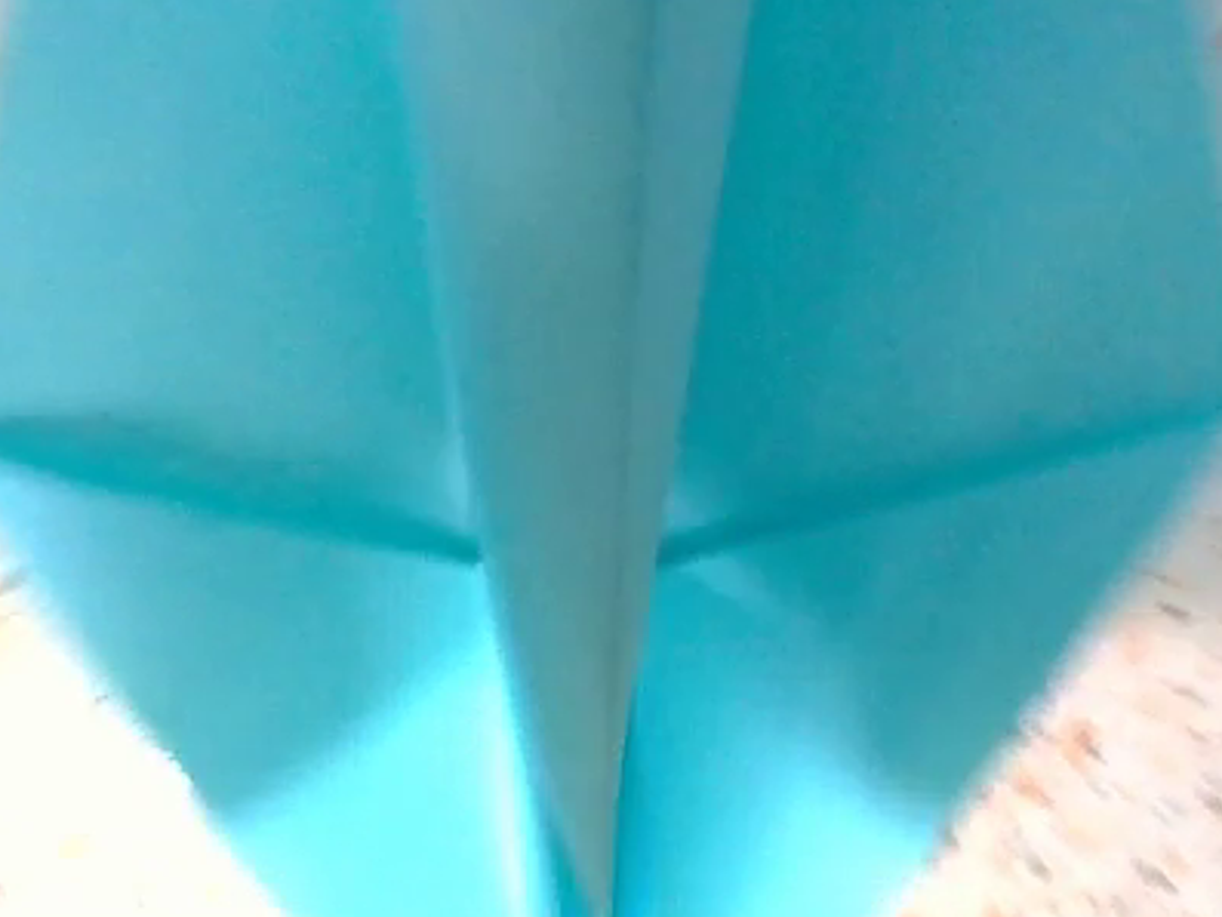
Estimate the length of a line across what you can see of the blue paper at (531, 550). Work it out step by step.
Physical span ≈ 11.2 cm
Edges: (7, 550), (1137, 550)
Span in the image = 1137 − 7 = 1130 px
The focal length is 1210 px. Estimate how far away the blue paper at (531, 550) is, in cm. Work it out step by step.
Distance from the camera = focal length × physical span / span in the image = 1210 × 11.2 / 1130 = 12.0 cm
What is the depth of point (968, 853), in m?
0.13
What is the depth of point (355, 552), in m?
0.12
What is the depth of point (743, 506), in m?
0.12
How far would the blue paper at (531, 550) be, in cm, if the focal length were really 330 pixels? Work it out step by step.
Distance from the camera = focal length × physical span / span in the image = 330 × 11.2 / 1130 = 3.3 cm
